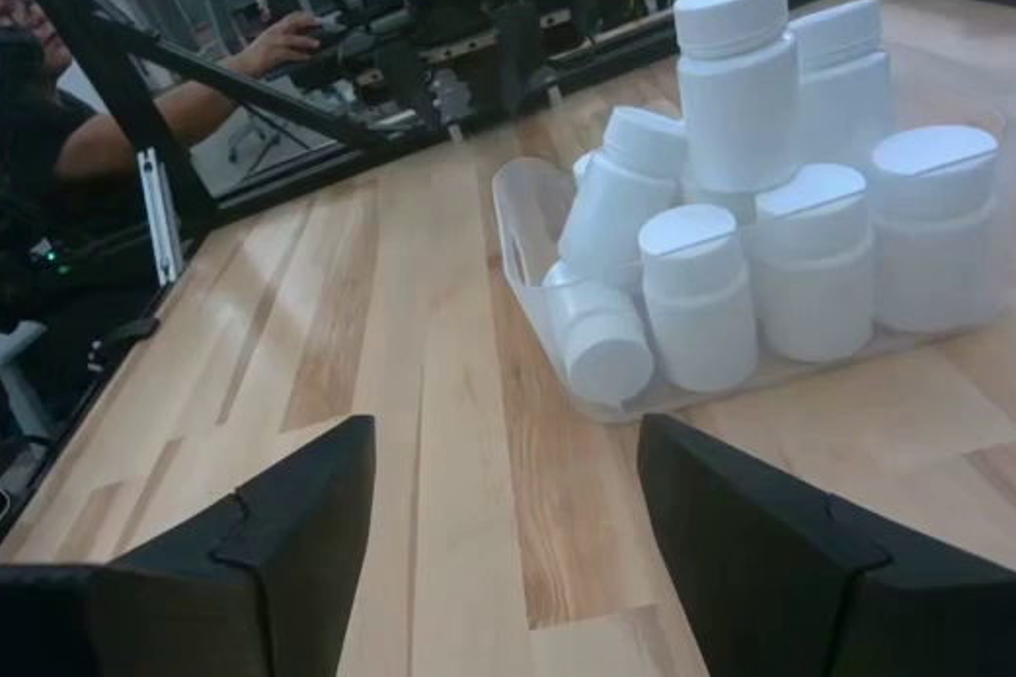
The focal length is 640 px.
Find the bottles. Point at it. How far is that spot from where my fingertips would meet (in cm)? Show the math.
Where the fingertips would meet: pixel (509, 438), depth ≈ 10.9 cm
Bottles: pixel (759, 248), depth ≈ 23.4 cm
Ahead = object depth - fingertip depth = 23.4 - 10.9 = 12.5 cm
Right of the fingertips ≈ 10.5 cm
Down from the fingertips ≈ -4.9 cm
Straight-line distance = sqrt(ahead^2 + right^2 + down^2) = sqrt(12.5^2 + 10.5^2 + (-4.9)^2) = 17.0 cm
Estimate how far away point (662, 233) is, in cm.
24.2
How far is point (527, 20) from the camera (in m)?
0.458
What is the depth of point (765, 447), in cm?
24.0
